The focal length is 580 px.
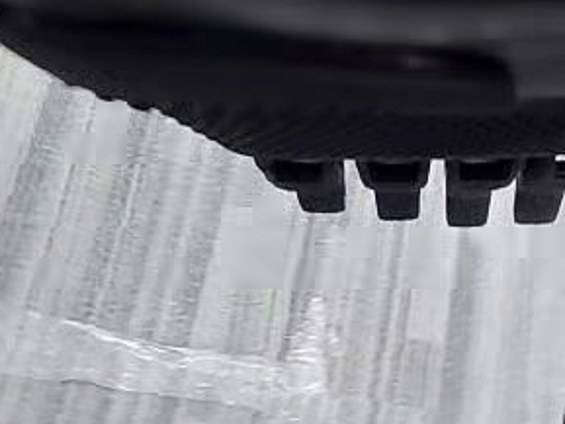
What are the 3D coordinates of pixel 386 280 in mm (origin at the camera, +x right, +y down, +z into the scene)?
(121, 80, 689)

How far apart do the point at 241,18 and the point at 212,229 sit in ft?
2.065

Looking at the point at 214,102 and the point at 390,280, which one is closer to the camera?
the point at 214,102

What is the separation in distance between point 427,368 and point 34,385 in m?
0.398

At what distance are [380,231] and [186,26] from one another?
2.196ft

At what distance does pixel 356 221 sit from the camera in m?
0.706

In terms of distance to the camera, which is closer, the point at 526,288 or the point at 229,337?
the point at 229,337

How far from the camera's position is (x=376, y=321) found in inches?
26.43

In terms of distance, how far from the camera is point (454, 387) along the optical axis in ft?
2.178

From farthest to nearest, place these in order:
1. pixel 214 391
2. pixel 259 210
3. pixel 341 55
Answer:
pixel 259 210
pixel 214 391
pixel 341 55

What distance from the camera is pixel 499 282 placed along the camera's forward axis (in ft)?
2.353

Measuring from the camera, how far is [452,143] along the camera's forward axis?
0.064 meters

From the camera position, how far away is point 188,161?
69.7 centimetres

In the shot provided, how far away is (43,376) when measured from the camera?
61.3 cm

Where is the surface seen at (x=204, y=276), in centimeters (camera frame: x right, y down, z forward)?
(-8.0, 7.0, 65.8)

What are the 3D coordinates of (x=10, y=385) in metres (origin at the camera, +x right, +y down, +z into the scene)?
(-0.244, 0.164, 0.607)

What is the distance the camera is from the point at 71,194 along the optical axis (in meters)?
0.670

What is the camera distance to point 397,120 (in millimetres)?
58

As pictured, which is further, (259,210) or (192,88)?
(259,210)

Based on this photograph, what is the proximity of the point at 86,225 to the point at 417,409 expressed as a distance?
401mm

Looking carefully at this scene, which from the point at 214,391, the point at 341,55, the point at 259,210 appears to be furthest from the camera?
the point at 259,210

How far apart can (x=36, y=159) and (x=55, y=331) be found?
0.176 metres

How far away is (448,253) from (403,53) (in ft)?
2.290
